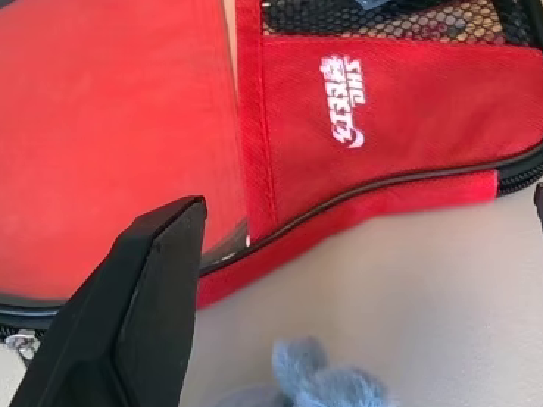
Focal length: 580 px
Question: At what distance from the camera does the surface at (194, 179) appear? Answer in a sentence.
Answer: The camera is separated from the surface at (194, 179) by 22.4 centimeters.

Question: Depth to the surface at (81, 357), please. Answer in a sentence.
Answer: The picture puts the surface at (81, 357) at a depth of 7.9 centimeters.

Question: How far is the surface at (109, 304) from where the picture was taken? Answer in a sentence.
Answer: The camera sees the surface at (109, 304) at a depth of 8.8 centimeters.

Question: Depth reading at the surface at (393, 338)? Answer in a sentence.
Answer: The camera is separated from the surface at (393, 338) by 19.9 centimeters.

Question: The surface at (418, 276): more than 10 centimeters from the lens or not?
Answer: Yes.

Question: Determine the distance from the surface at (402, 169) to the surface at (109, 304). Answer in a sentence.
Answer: The distance of the surface at (402, 169) from the surface at (109, 304) is about 14.3 centimeters.

